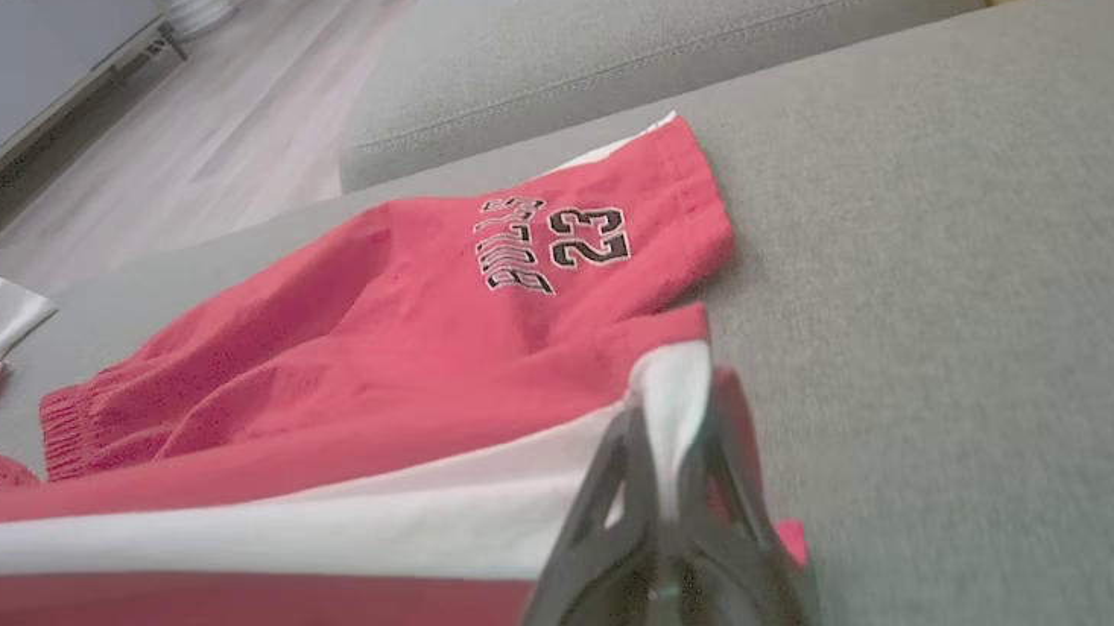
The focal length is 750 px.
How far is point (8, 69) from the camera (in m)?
2.142
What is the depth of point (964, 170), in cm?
27.4
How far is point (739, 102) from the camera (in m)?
0.378
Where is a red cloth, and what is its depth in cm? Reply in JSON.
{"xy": [465, 289], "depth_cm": 28.7}
